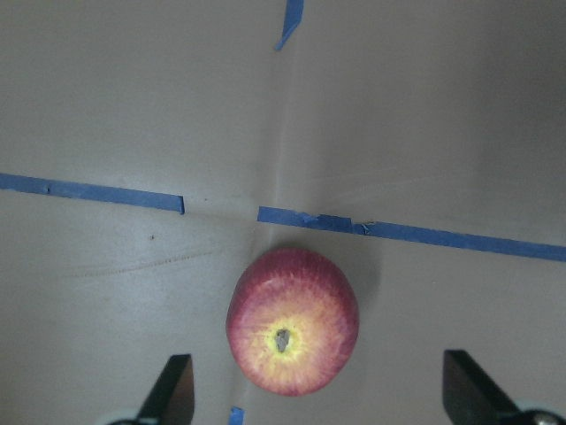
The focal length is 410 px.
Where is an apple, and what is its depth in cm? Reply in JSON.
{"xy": [292, 320], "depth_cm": 20.4}
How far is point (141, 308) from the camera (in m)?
0.265
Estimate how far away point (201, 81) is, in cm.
24.1
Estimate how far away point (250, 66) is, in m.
0.240
